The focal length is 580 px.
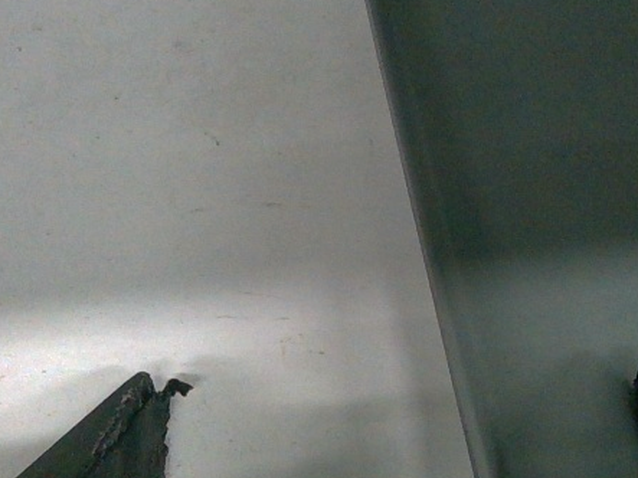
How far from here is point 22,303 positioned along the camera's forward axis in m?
0.11

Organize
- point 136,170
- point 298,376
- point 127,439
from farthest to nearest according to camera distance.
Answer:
point 136,170 > point 298,376 > point 127,439

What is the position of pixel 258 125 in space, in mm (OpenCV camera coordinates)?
(-14, -26, 135)

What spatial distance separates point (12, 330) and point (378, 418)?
70mm

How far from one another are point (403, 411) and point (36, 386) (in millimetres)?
66

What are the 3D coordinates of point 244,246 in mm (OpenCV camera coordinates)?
(-15, 2, 118)

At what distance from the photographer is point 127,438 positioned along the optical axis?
0.274 feet

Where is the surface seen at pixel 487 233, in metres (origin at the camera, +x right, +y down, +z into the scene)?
(0.034, -0.001, 0.117)

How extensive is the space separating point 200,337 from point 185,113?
0.06 meters

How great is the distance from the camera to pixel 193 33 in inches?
5.93

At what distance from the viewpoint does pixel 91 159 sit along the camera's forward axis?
13.1cm

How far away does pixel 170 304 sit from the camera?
11.3 centimetres

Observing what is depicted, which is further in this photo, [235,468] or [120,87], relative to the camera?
[120,87]

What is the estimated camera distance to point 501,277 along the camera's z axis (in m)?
0.11

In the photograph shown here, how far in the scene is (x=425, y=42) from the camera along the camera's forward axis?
14.4cm

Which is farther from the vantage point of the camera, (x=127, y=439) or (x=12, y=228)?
(x=12, y=228)

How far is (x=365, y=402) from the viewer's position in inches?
3.99

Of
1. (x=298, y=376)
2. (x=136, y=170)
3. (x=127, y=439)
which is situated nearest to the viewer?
(x=127, y=439)

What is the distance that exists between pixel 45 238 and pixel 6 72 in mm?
50

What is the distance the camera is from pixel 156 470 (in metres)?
0.09

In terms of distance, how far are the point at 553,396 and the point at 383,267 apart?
0.129 feet

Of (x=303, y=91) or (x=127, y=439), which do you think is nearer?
(x=127, y=439)

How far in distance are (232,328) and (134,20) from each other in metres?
0.09
